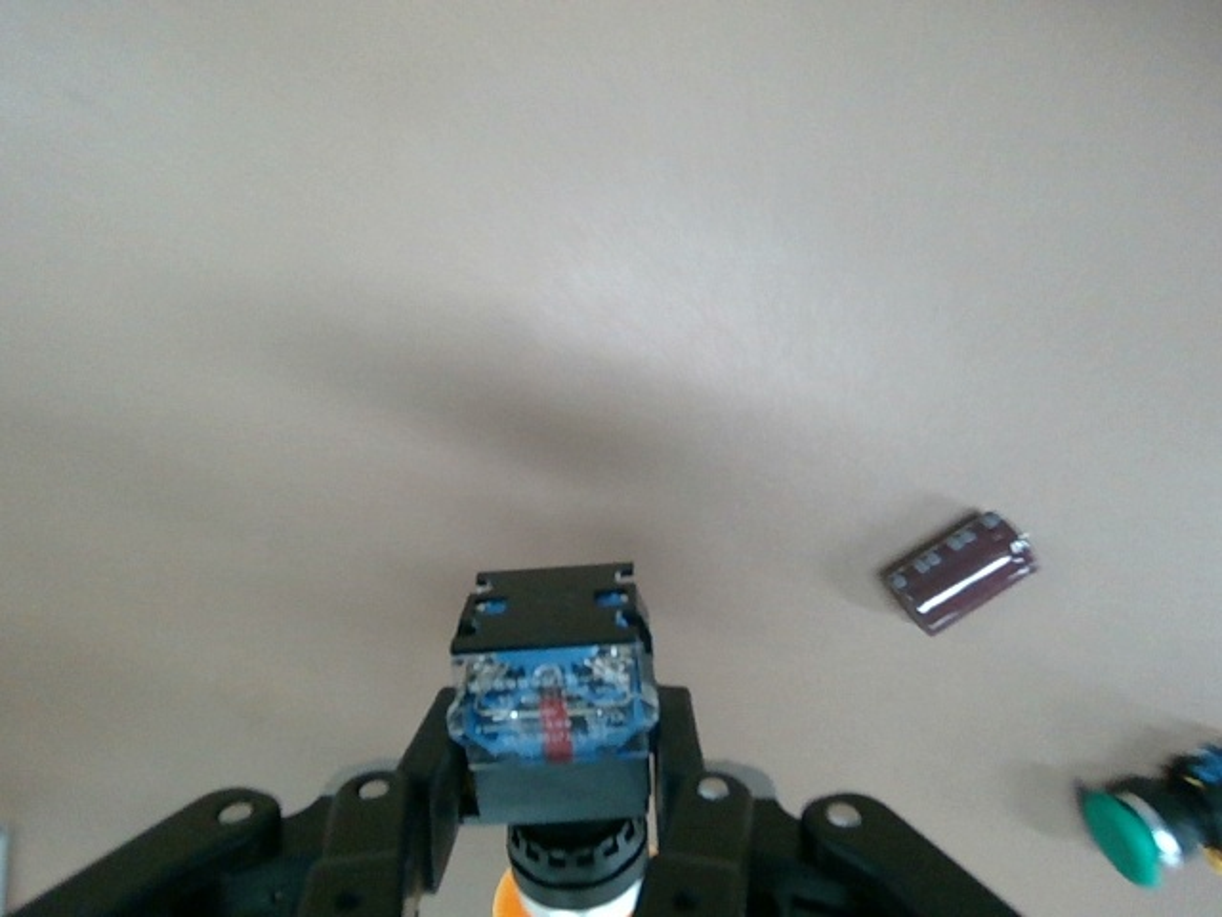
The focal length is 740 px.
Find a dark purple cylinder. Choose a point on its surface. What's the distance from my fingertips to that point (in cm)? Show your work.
Where the fingertips would meet: at (567, 730), depth ≈ 16.4 cm
Dark purple cylinder: at (961, 570), depth ≈ 29.5 cm
Ahead = object depth − fingertip depth = 29.5 − 16.4 = 13.1 cm
Right of the fingertips ≈ 14.9 cm
Down from the fingertips ≈ -1.6 cm
Distance = √(ahead² + right² + down²) = √(13.1² + 14.9² + (-1.6)²) = 19.9 cm
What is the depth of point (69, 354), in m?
0.312
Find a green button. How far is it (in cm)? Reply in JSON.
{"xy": [1137, 828], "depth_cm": 30.9}
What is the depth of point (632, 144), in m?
0.295
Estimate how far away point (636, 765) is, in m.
0.131
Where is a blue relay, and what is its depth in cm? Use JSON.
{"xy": [552, 717], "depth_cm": 12.9}
